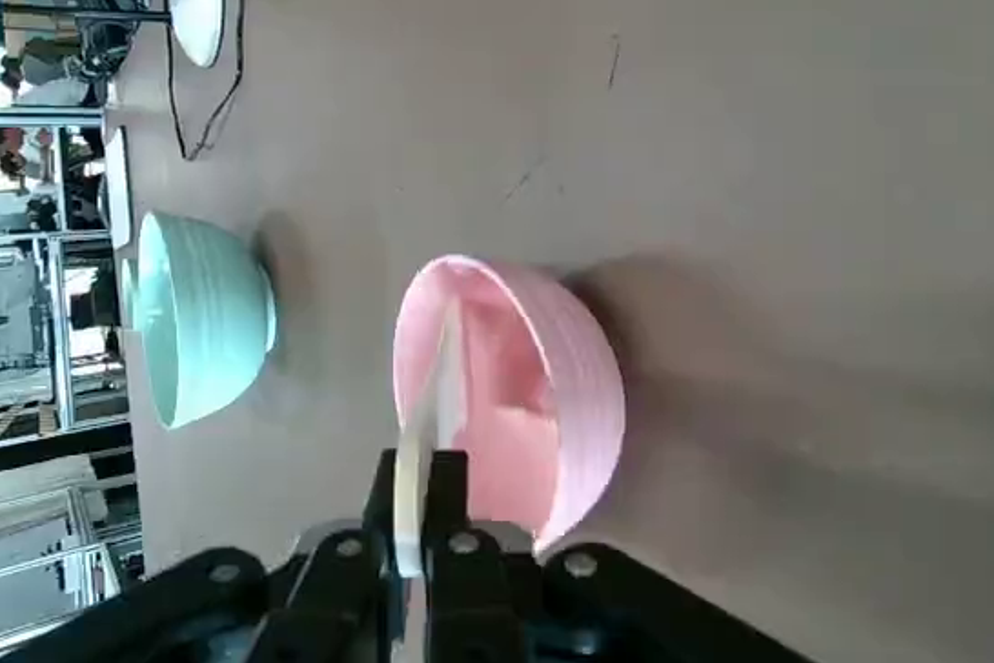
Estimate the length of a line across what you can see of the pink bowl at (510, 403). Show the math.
Physical span ≈ 11.4 cm
Edge pixels: (416, 275), (599, 497)
Span in pixels = √((599 − 416)² + (497 − 275)²) = 288 px
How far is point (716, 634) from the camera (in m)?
0.09
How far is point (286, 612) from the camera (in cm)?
8.6
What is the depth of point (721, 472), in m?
0.24
